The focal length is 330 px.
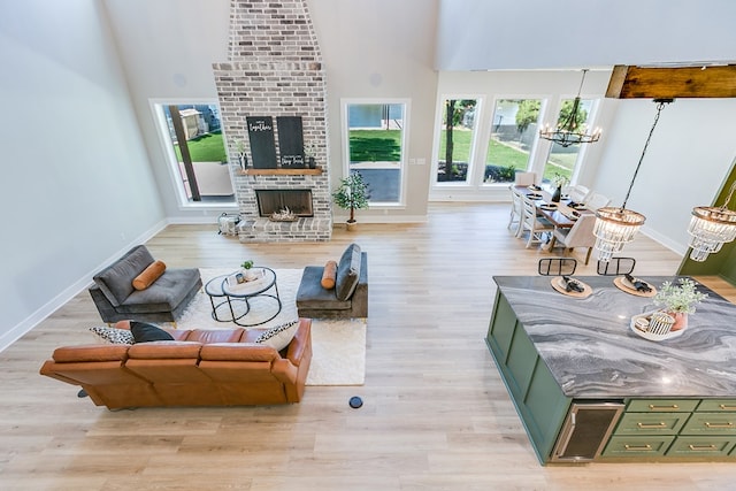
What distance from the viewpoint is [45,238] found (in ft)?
16.0

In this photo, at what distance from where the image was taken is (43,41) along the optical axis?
4.84 m

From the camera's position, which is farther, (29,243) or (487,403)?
(29,243)

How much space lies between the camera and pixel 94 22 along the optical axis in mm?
5773

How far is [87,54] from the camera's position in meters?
5.62

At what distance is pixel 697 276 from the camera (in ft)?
19.7

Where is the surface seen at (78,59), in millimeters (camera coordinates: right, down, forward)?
(-4737, -3051, 5445)

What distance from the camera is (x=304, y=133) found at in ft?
22.0

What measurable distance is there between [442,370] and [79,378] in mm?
3703

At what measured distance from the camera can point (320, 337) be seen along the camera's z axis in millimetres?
4480

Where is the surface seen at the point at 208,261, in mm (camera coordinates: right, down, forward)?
(-3022, 305, 6309)

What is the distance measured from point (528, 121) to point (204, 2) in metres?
7.67

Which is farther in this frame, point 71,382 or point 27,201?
point 27,201

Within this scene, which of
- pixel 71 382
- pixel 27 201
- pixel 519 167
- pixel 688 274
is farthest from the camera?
pixel 519 167

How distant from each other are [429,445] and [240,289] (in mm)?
3020

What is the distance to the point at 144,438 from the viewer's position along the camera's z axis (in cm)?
326

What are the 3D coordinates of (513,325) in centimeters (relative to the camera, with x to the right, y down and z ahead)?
(159, 88, 362)

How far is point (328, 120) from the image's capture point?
6.96 meters

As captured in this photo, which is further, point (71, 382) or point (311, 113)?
point (311, 113)

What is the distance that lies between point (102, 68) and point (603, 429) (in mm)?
8788

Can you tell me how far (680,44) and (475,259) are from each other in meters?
4.81

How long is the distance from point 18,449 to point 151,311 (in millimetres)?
1724

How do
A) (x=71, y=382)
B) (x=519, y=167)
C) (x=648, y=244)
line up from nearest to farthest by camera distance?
(x=71, y=382)
(x=648, y=244)
(x=519, y=167)
